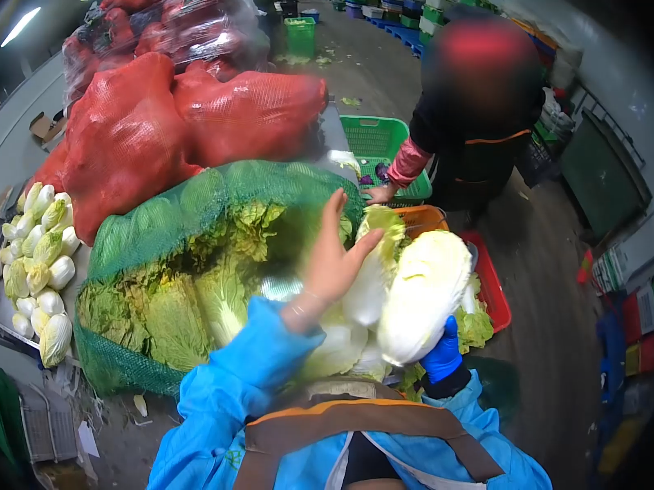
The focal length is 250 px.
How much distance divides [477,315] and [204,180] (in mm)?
934

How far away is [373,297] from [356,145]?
4.217 feet

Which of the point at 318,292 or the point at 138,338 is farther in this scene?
the point at 138,338

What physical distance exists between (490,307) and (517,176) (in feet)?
6.05

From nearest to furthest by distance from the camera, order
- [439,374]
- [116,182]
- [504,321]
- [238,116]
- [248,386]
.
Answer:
[248,386] < [439,374] < [116,182] < [238,116] < [504,321]

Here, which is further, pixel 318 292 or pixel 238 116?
pixel 238 116

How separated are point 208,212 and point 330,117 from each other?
0.67 meters

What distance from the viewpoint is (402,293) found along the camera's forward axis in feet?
0.94

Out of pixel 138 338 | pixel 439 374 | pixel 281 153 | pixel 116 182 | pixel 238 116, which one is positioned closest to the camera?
pixel 439 374

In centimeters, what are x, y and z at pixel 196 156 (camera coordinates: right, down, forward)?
(-36.6, -24.9, 60.9)

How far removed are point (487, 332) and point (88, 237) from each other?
4.288ft

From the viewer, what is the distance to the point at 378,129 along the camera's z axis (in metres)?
1.38

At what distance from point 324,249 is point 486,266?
4.663ft

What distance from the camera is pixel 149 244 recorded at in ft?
1.39

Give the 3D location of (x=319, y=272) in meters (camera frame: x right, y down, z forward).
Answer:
(-0.008, 0.031, 0.283)

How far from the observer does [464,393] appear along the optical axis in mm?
288

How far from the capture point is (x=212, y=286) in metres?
0.50

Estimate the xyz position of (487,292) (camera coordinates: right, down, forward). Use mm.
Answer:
(984, 295, 1287)

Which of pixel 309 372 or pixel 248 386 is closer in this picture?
pixel 248 386

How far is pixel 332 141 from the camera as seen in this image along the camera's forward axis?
85.8cm

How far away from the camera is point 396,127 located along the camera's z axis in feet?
4.41

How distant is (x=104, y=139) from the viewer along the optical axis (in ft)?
1.25

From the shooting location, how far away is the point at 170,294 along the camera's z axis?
393 mm
